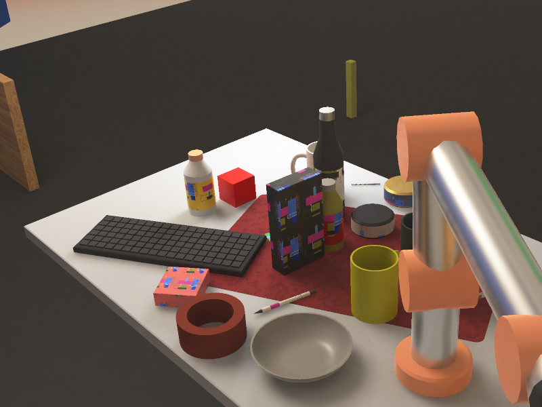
Comparing how far the can at (398,192) and the bowl at (301,346) are from the camera, the nearer is the bowl.
The straight-line distance between the keyboard at (172,245) and the spot at pixel (167,391) is 3.1 feet.
The spot at pixel (324,114) lies at roughly 4.7 feet from the camera.
Measured from the camera, the farther of the keyboard at (172,245) and the spot at pixel (443,253) is the keyboard at (172,245).
Looking through the camera, the spot at pixel (503,372) is about 2.5 feet away.
